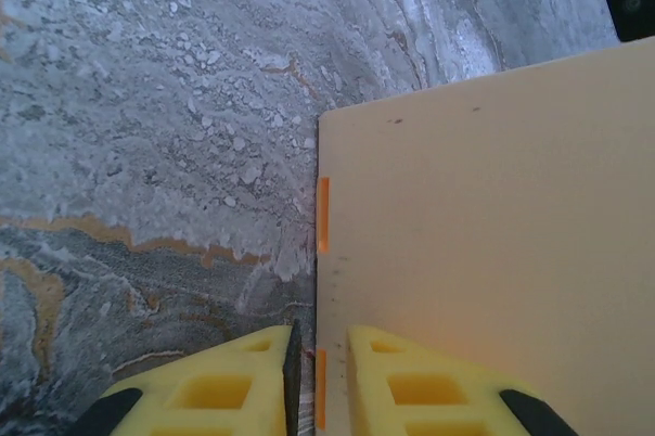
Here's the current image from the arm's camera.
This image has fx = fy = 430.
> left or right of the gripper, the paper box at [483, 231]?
Right
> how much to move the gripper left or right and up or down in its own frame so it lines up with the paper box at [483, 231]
3.3 cm to the right; 2.6 cm up
